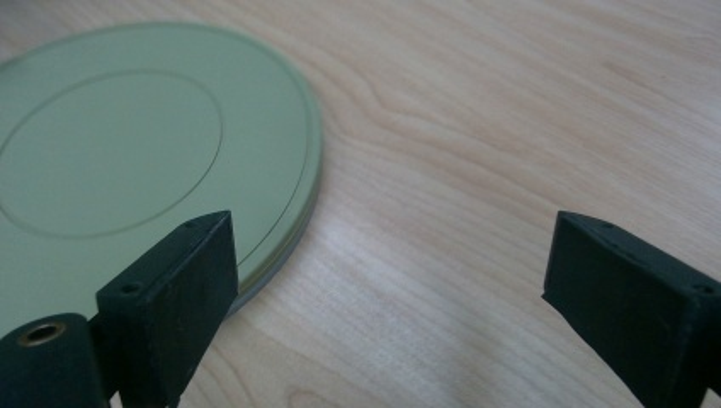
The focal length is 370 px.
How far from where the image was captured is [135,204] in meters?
0.132

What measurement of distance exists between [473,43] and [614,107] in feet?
0.260

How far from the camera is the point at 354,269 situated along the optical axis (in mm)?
136

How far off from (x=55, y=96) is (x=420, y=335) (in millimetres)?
178

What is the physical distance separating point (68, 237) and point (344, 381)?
106 mm

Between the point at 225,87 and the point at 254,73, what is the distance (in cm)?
1.5

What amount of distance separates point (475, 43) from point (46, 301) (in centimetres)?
22.2

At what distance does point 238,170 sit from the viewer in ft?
0.463

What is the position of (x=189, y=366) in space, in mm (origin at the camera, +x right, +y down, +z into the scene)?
(-32, 30, 68)

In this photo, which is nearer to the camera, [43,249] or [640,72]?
[43,249]

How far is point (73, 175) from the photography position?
0.137 metres

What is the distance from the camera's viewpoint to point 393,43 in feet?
0.666

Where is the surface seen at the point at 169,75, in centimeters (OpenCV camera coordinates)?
(-8.5, -5.7, 16.4)

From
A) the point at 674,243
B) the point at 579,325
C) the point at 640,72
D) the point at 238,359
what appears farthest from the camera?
the point at 640,72

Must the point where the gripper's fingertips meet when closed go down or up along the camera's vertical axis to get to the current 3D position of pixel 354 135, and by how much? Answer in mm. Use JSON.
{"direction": "up", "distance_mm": 38}

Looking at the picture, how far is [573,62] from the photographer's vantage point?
0.200 meters

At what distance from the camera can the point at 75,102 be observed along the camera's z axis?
6.06 inches

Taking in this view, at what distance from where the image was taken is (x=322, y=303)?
129 millimetres

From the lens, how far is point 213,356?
0.392 ft

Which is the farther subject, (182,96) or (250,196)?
(182,96)

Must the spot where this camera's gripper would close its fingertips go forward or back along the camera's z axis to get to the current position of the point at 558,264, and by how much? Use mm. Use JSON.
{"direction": "back", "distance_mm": 27}

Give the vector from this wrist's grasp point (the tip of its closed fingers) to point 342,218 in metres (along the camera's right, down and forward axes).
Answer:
(-0.016, -0.001, 0.034)

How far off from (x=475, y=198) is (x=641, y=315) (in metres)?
0.090

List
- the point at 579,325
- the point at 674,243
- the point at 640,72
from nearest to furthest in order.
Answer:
the point at 579,325 → the point at 674,243 → the point at 640,72

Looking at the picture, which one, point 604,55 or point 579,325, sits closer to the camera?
point 579,325

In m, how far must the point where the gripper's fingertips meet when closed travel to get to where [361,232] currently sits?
0.033

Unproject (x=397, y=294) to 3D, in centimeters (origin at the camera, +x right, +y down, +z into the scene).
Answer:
(1.3, 3.2, 13.1)
